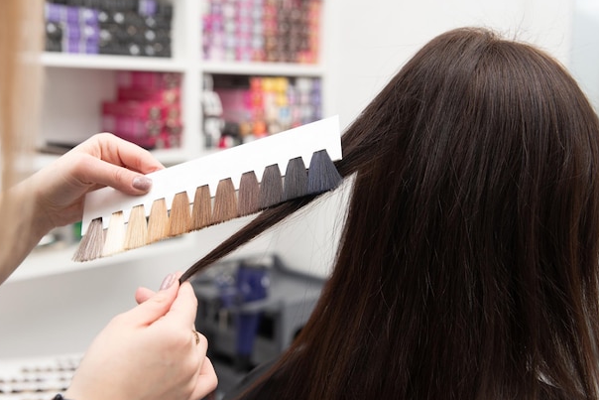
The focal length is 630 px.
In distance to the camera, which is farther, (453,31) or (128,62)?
(128,62)

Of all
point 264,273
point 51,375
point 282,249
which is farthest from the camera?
point 282,249

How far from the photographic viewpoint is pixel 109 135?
3.27 ft

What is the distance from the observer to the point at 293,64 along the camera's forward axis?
265 cm

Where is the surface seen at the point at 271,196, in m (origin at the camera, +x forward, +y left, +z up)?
(0.77, 0.03, 0.00)

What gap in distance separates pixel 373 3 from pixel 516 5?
66cm

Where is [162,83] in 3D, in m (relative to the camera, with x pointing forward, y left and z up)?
(2.16, 0.47, 0.40)

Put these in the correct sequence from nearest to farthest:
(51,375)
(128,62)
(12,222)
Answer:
1. (12,222)
2. (51,375)
3. (128,62)

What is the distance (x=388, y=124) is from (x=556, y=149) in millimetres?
203

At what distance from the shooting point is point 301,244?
2.91m

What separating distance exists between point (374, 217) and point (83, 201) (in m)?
0.47

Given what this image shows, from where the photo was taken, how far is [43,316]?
2.24 m

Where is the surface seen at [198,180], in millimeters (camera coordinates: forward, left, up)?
(814, 130, 26)

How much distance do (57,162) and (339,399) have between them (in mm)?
541

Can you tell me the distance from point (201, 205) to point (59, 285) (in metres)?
1.66

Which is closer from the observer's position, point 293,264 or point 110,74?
point 110,74

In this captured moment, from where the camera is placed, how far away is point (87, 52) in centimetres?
193

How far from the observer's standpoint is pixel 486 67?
755 millimetres

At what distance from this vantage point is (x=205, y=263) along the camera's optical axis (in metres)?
0.88

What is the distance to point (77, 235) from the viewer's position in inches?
80.9

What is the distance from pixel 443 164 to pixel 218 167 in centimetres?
28

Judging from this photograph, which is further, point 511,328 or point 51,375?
point 51,375

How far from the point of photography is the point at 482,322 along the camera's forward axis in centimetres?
79
